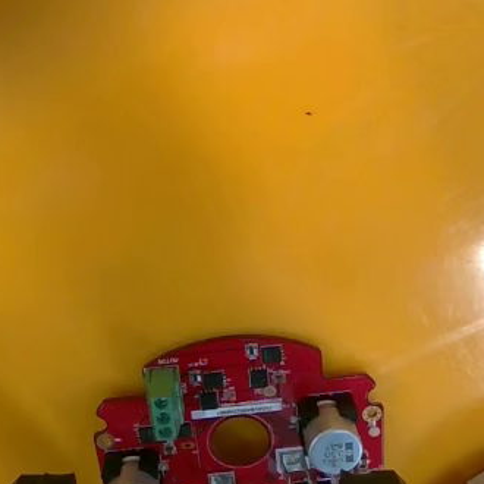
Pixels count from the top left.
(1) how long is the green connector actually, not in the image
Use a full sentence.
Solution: The true length of the green connector, not its pixel size, is 0.021 metres.
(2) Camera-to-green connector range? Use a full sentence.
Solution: The distance between the lens and the green connector is 0.165 metres.
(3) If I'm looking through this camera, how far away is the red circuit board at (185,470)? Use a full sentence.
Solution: From the viewpoint of this photo, the red circuit board at (185,470) is 0.185 metres away.
